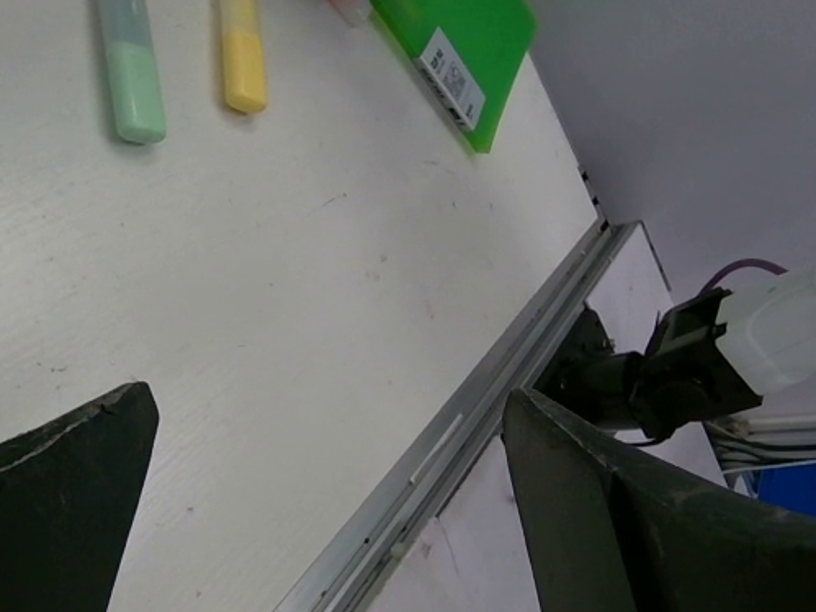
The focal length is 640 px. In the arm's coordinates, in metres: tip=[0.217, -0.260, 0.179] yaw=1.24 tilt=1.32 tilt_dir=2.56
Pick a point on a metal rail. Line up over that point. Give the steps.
Metal rail: at (460, 439)
Going straight down, the gripper lands at: (60, 461)
Offset right in the image ~ 0.266 m
Offset up in the image ~ 0.039 m
Image right, in the arm's axes = (cos(yaw), sin(yaw)) = (cos(1.24), sin(1.24)) = (0.325, 0.946)
Image up, in the arm's axes = (-sin(yaw), cos(yaw)) = (-0.946, 0.325)
Move = offset right * image right + offset up * image up = 0.266 * (0.325, 0.946) + 0.039 * (-0.946, 0.325) = (0.050, 0.264) m
Goal = tip + move = (0.217, -0.260) + (0.050, 0.264) = (0.267, 0.004) m
Length of the move = sqrt(0.050**2 + 0.264**2) = 0.269 m
Lined up already (within 0.02 m)? 0.269 >= 0.02, so no
